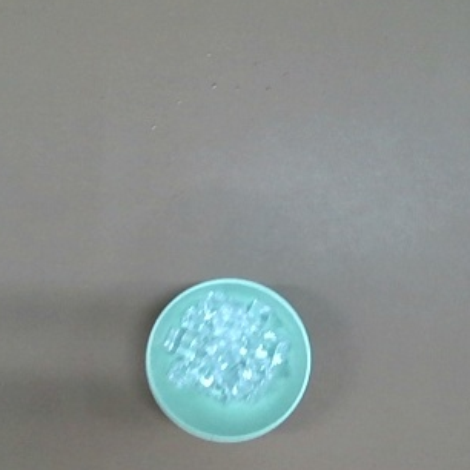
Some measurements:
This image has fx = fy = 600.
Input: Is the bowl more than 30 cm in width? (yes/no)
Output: no
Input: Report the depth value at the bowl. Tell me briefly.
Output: Roughly 51.2 cm from the viewpoint.
